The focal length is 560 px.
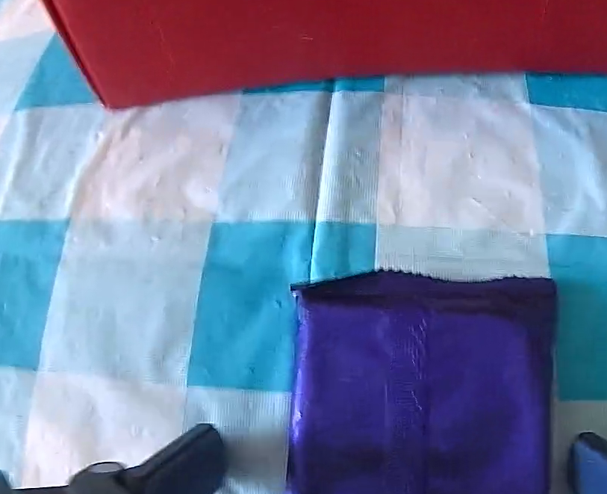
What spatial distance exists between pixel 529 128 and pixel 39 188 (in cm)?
18.8

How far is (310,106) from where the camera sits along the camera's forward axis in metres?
0.204

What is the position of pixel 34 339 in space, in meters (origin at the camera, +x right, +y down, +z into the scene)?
(-0.094, 0.029, 0.176)

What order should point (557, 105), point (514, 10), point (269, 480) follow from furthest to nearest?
1. point (557, 105)
2. point (514, 10)
3. point (269, 480)

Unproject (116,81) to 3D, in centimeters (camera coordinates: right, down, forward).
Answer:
(-7.4, -6.4, 20.2)

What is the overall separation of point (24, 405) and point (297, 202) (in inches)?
4.53

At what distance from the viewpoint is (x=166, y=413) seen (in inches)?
6.27

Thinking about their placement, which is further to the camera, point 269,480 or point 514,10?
point 514,10

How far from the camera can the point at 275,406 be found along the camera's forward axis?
15.6 cm

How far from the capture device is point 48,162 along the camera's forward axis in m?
0.210

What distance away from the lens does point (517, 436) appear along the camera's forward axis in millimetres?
127

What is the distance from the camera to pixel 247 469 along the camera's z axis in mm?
149

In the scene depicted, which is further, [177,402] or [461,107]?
[461,107]

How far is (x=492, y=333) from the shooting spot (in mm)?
140

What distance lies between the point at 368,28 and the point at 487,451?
14.1 centimetres

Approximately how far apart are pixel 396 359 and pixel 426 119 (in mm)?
95

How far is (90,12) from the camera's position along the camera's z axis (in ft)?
0.557

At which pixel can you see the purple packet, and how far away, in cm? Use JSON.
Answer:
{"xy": [422, 433], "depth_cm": 13.1}
